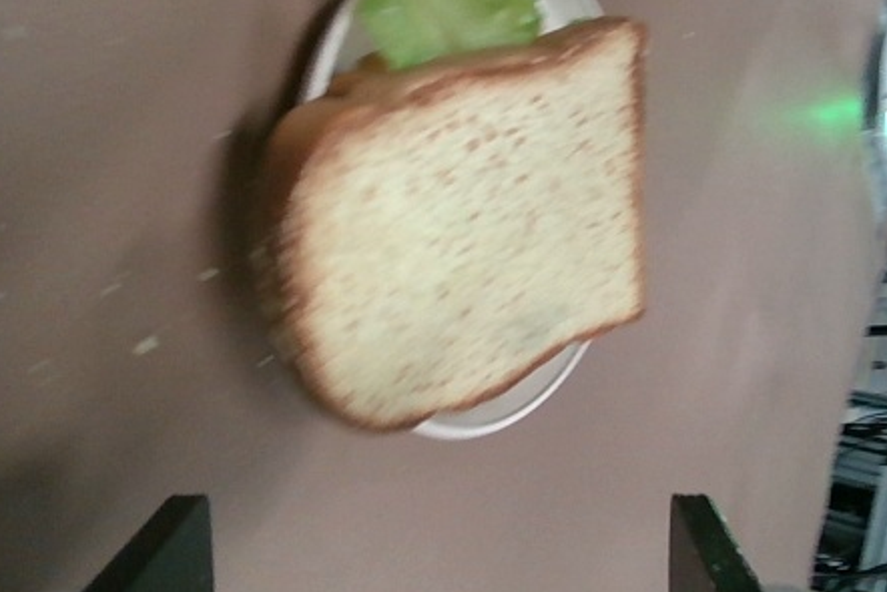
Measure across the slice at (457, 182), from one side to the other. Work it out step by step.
Physical size ≈ 11.5 cm
Edges: (430, 62), (503, 389)
Size in the image = sqrt((503 - 430)^2 + (389 - 62)^2) = 335 px
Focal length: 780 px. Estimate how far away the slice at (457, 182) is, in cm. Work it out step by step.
Distance from the camera = focal length * physical size / size in the image = 780 * 11.5 / 335 = 26.8 cm
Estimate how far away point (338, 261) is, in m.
0.22
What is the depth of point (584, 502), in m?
0.43
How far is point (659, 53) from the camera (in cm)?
46.4
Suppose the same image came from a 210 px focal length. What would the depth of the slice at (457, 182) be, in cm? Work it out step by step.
Distance from the camera = focal length * physical size / size in the image = 210 * 11.5 / 335 = 7.2 cm
